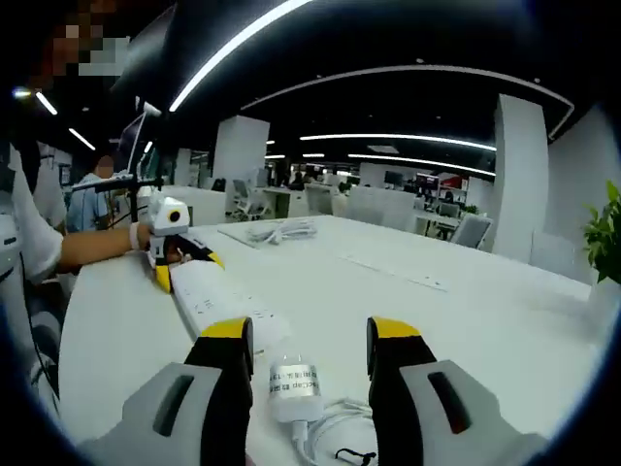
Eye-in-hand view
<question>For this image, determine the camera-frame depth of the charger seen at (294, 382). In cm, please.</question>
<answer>12.0cm.</answer>
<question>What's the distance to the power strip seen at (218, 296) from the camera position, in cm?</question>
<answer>22.5cm.</answer>
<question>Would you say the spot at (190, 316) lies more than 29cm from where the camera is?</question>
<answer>No.</answer>
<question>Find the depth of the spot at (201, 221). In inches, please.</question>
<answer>80.1in.</answer>
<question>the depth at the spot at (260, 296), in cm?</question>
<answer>29.9cm.</answer>
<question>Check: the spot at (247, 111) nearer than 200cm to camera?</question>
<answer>No.</answer>
